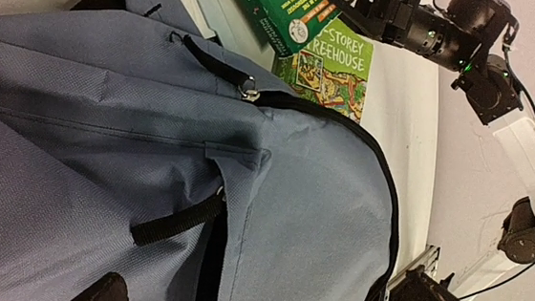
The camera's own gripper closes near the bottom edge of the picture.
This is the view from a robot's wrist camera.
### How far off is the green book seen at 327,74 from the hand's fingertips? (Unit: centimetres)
29.1cm

